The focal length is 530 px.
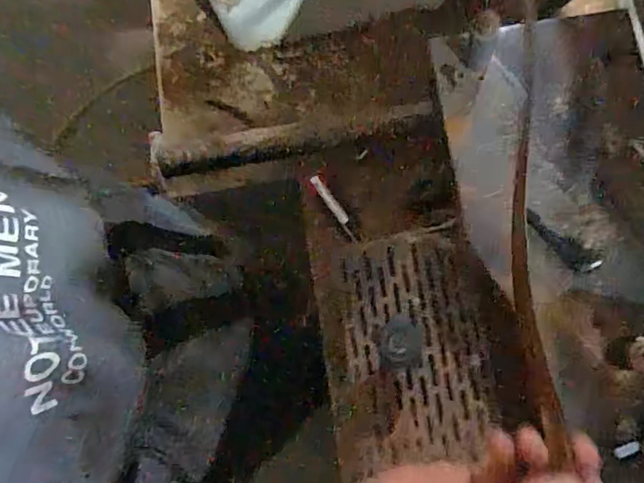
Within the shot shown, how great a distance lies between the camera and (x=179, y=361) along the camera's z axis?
0.472 m

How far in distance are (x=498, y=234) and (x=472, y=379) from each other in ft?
0.436

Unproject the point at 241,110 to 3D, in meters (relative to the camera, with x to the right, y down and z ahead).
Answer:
(-0.123, -0.206, 0.854)

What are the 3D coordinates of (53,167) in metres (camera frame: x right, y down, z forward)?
(-0.182, -0.051, 0.389)

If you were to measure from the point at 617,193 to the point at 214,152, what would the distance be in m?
0.516

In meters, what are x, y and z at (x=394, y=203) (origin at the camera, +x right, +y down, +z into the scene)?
(0.105, -0.054, 0.758)

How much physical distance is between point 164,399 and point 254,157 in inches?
15.21

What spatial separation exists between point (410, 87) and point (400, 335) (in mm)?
445

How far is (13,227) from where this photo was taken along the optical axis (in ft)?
0.987

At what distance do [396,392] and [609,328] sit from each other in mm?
192

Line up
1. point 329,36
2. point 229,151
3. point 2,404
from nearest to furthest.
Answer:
point 2,404, point 229,151, point 329,36

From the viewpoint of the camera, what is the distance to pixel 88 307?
1.201 feet

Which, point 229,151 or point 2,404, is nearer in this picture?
point 2,404

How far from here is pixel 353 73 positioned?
0.823 meters

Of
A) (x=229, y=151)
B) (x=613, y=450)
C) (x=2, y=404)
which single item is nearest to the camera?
(x=2, y=404)

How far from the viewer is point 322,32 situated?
841 millimetres

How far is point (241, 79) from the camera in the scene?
0.863m

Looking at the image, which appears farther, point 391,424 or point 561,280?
point 391,424

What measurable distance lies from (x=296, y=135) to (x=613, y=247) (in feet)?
1.488

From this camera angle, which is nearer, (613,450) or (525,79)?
(613,450)

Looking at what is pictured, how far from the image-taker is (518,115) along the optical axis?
458mm

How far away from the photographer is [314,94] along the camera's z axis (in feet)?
2.745

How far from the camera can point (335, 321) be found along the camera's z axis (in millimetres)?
508
